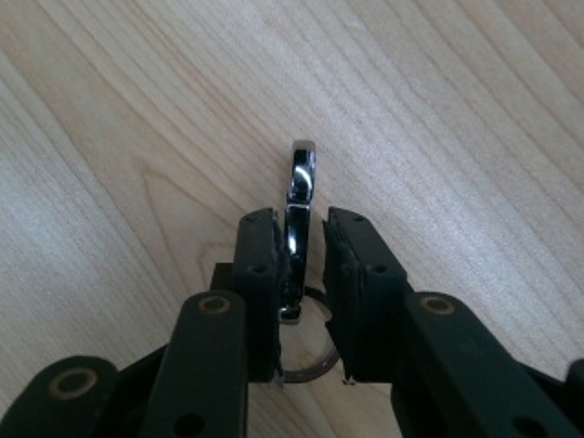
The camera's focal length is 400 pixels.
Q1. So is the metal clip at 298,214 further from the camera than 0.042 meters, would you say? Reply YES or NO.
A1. YES

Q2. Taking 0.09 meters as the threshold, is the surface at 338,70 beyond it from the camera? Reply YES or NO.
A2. YES

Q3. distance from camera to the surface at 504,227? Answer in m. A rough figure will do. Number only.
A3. 0.12

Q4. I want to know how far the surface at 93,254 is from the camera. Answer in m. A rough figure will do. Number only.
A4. 0.11

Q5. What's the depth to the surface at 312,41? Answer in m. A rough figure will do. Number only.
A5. 0.12

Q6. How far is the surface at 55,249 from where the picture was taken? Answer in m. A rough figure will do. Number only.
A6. 0.11

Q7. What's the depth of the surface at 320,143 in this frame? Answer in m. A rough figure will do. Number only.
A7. 0.12

